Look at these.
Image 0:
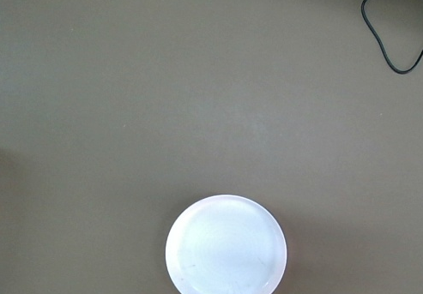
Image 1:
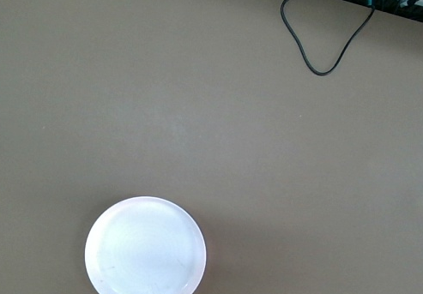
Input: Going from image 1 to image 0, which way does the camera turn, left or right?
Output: left
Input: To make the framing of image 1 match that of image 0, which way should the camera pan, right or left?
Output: left
